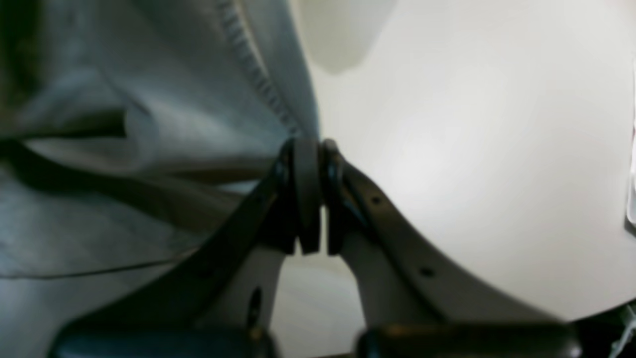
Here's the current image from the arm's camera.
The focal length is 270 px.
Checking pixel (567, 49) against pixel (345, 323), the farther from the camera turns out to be pixel (567, 49).
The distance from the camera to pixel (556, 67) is 34.1 centimetres.
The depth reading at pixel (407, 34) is 29.3 centimetres.
